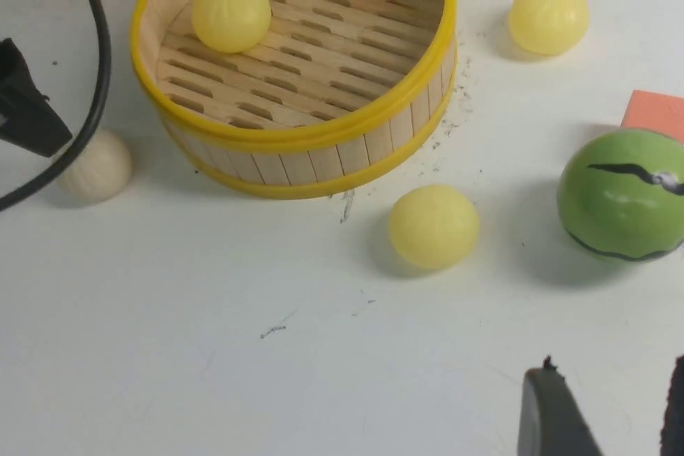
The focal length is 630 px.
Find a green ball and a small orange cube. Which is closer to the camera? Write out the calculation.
Green ball: at (632, 185), depth ≈ 32.2 cm
Small orange cube: at (656, 112), depth ≈ 39.1 cm
Compare the depths: 32.2 < 39.1
Closer: green ball
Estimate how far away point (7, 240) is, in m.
0.443
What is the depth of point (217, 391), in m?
0.374
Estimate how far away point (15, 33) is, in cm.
53.8
